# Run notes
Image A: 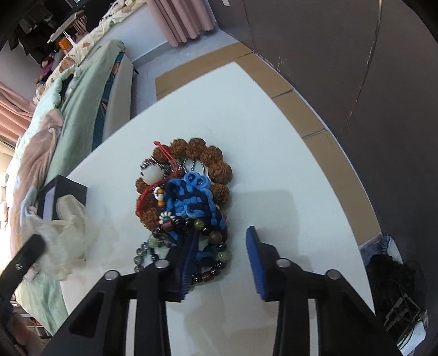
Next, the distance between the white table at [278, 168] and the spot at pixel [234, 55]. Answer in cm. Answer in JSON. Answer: {"result_cm": 111.7}
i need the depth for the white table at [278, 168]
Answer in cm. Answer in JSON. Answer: {"result_cm": 14.0}
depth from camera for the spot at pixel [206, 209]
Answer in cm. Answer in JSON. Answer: {"result_cm": 11.9}
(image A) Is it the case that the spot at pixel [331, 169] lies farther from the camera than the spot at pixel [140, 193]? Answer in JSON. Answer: {"result": true}
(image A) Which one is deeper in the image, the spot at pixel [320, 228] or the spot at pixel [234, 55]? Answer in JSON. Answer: {"result": "spot at pixel [234, 55]"}
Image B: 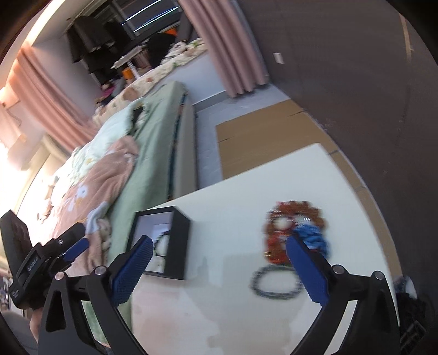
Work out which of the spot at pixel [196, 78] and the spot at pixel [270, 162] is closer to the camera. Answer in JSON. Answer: {"result": "spot at pixel [270, 162]"}
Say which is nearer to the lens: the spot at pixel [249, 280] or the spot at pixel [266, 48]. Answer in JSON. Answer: {"result": "spot at pixel [249, 280]"}
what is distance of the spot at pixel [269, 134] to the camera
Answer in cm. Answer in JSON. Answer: {"result_cm": 103.2}
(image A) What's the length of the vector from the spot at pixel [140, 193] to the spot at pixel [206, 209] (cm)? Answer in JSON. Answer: {"result_cm": 7.4}
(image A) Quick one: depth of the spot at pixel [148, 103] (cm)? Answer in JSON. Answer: {"result_cm": 98.6}
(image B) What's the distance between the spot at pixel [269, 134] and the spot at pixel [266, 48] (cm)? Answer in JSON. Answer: {"result_cm": 82.6}
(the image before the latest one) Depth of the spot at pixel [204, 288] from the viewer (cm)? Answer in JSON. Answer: {"result_cm": 12.5}
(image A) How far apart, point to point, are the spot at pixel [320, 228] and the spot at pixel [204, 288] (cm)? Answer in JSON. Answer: {"result_cm": 10.6}
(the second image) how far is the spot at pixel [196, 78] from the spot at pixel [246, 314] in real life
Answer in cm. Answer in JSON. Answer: {"result_cm": 175.7}
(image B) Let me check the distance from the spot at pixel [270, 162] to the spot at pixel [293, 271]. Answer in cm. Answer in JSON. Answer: {"result_cm": 20.4}
